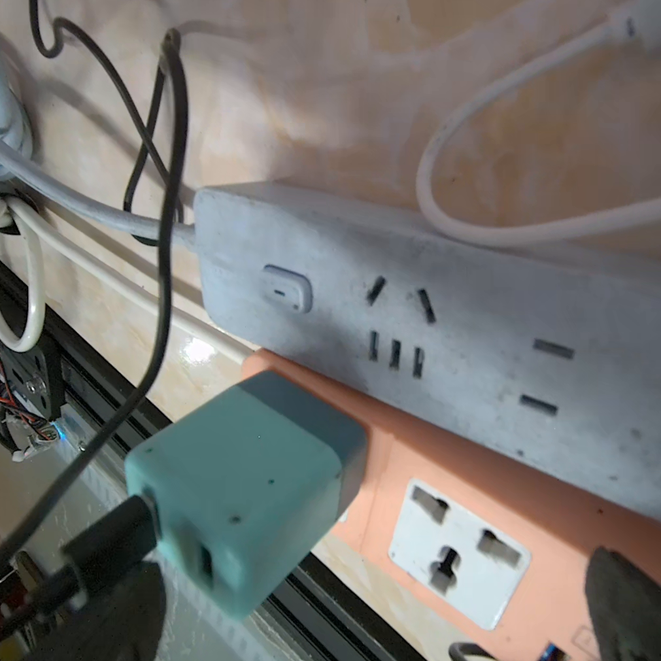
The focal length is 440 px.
tool tip to the orange power strip seen at (508, 473) (millimetres) ... 41
fingertip-to-laptop charger seen at (245, 485) lateral offset (millimetres) ... left: 30
the laptop charger seen at (245, 485) forward distance from tips along the gripper's pointing direction (millimetres) ... 13
Wrist-cam up/down from the gripper's centerline toward the laptop charger seen at (245, 485) ... up
